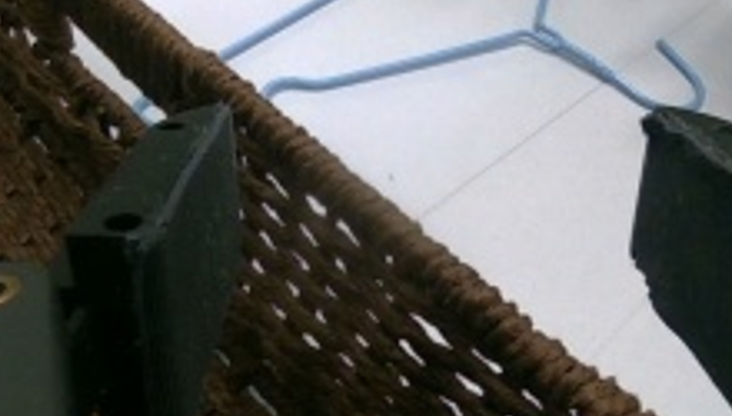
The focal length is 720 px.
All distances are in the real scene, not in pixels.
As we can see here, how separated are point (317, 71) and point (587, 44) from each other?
158mm

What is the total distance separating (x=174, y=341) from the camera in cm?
8.3

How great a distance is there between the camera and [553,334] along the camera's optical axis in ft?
0.92

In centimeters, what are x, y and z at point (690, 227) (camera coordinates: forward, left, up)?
(9.8, -4.5, -0.3)

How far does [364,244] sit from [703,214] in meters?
0.08

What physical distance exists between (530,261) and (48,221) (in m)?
0.19

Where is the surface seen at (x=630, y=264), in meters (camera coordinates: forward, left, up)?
(0.306, -0.114, -0.024)

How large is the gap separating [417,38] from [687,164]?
0.31 meters

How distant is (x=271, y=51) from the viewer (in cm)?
37.5

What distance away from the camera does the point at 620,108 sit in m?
0.38

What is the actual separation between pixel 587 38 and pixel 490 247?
17.6cm

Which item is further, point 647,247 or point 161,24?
point 161,24

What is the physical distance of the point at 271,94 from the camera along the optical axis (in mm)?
353

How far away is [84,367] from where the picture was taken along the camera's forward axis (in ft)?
0.25

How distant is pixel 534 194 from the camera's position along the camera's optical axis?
32.8cm

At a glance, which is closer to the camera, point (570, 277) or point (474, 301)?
point (474, 301)

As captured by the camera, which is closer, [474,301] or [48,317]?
[48,317]

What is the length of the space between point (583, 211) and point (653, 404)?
9.5 centimetres

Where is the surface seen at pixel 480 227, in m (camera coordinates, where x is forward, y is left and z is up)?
(0.312, -0.050, -0.009)

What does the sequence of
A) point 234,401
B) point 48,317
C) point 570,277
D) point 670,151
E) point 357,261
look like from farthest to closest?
point 570,277 > point 234,401 > point 357,261 > point 670,151 > point 48,317

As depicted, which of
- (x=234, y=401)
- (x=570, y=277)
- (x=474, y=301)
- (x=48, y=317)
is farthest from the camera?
(x=570, y=277)

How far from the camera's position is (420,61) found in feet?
1.25

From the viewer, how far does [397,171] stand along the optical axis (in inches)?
12.94
